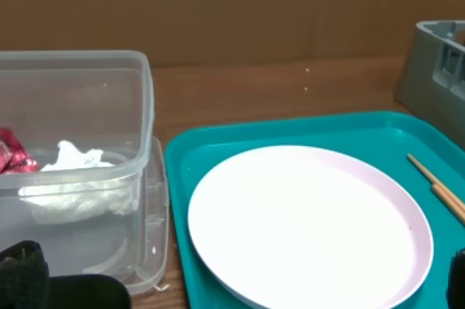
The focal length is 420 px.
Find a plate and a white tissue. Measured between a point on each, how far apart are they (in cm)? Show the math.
Plate: at (310, 233), depth ≈ 33.3 cm
White tissue: at (86, 199), depth ≈ 23.9 cm
Gap in the image plane ≈ 14.8 cm
Depth gap = 33.3 − 23.9 = 9.4 cm
Straight-line distance = √(gap in the image plane² + depth gap²) = √(14.8² + 9.4²) = 17.5 cm
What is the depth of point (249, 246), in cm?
31.4
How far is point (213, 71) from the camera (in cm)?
61.6
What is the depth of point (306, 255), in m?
0.312
